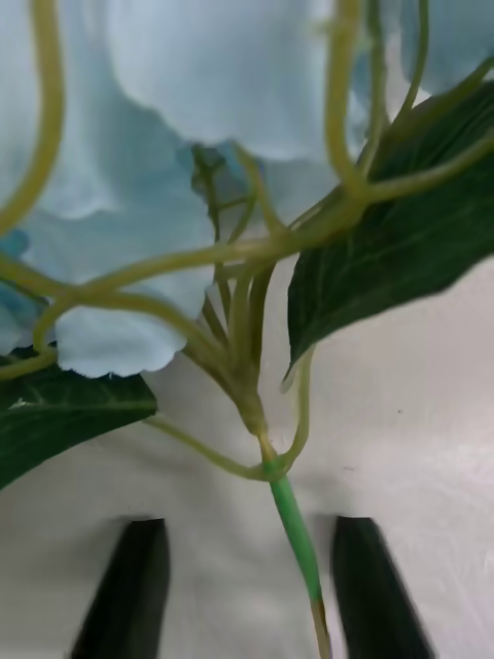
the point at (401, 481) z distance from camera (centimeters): 10.0
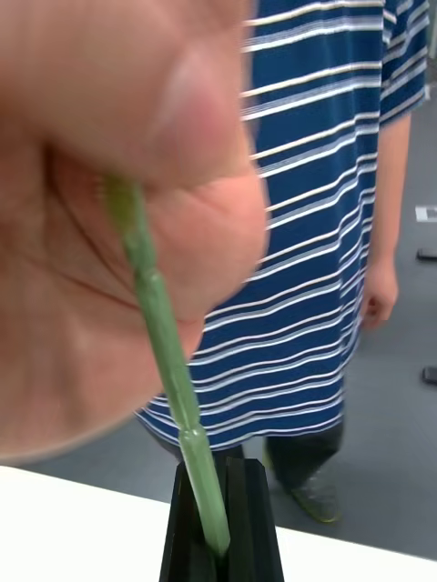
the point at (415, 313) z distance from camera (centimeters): 151.6
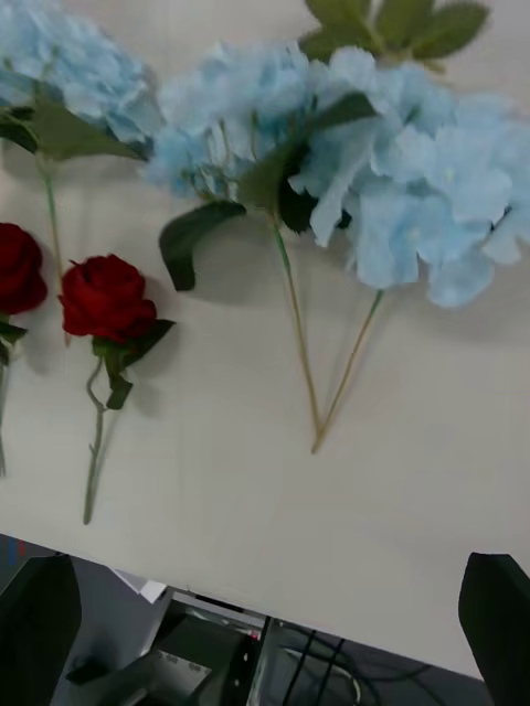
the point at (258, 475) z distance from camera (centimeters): 40.5
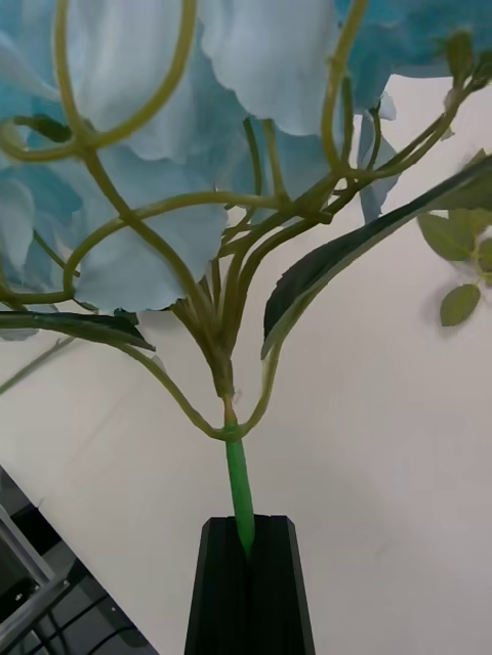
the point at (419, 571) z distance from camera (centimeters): 35.9
